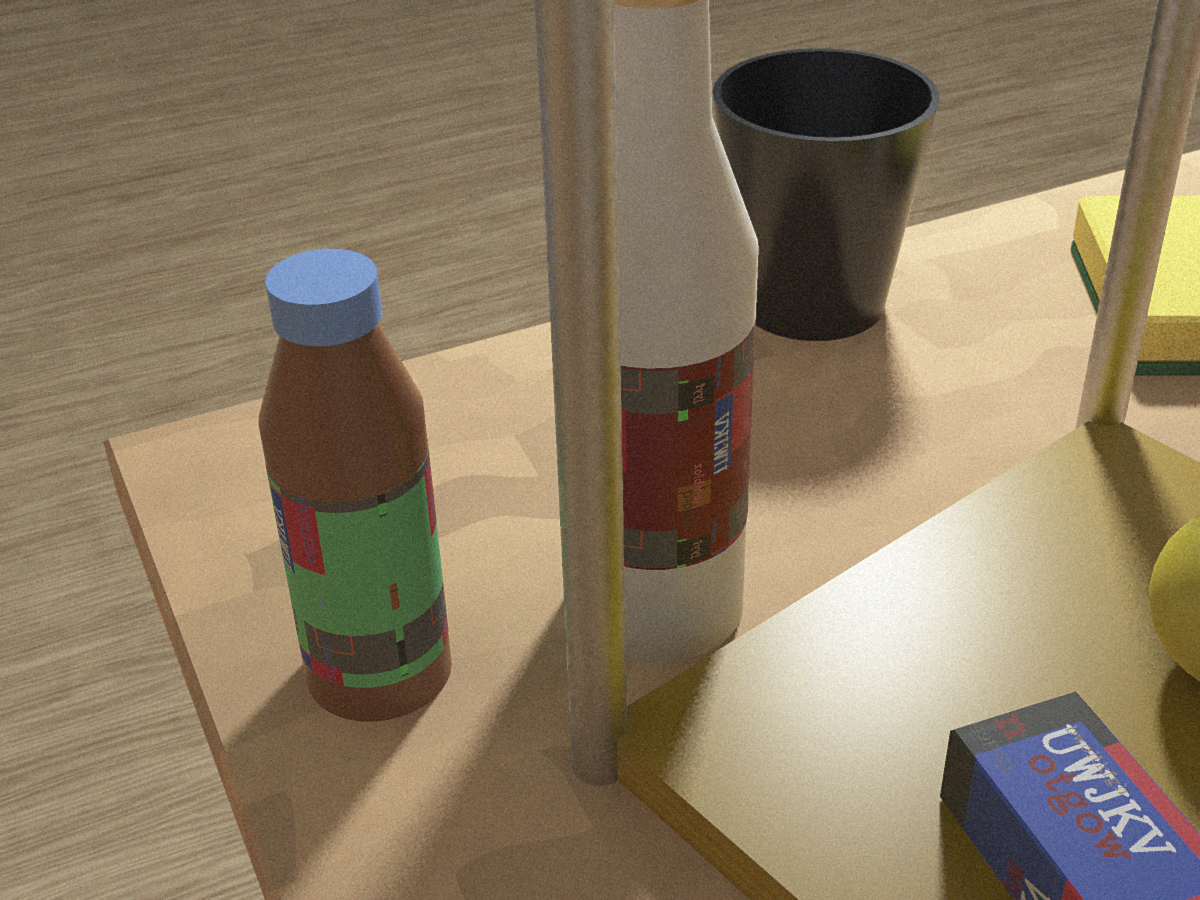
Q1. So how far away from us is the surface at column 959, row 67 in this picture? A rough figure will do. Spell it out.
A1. Two thousand four hundred twenty-five millimetres.

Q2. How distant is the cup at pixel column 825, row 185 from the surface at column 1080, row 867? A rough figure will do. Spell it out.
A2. Three hundred six millimetres.

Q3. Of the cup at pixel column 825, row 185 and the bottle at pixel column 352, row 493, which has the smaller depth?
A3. The bottle.

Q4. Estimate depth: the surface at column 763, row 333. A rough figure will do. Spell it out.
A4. Six hundred seventy-three millimetres.

